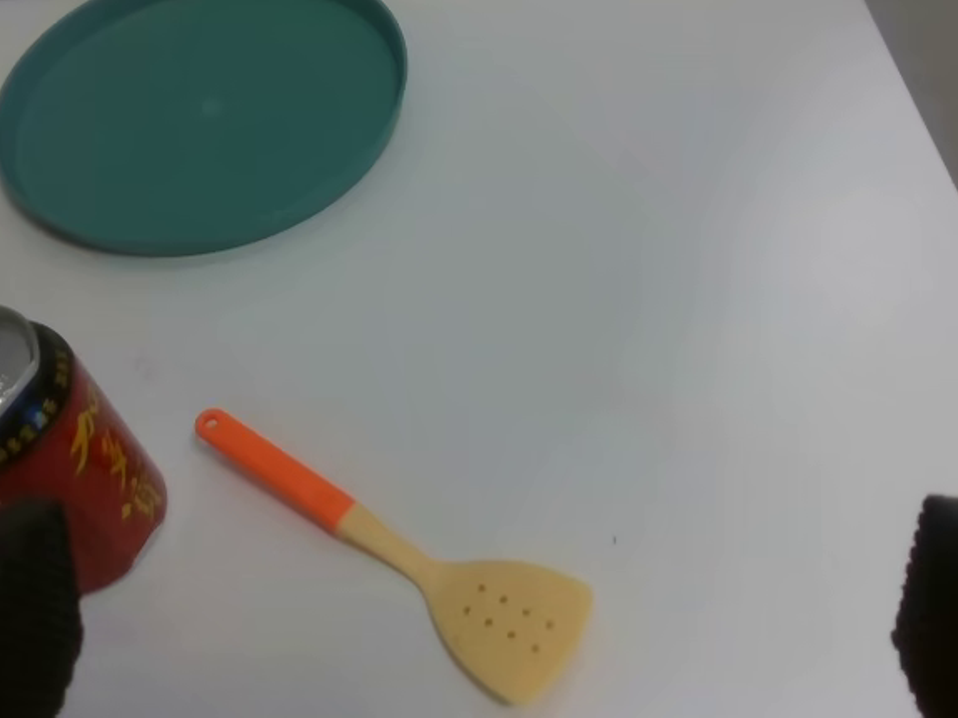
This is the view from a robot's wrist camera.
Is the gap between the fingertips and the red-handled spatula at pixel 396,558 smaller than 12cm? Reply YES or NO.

NO

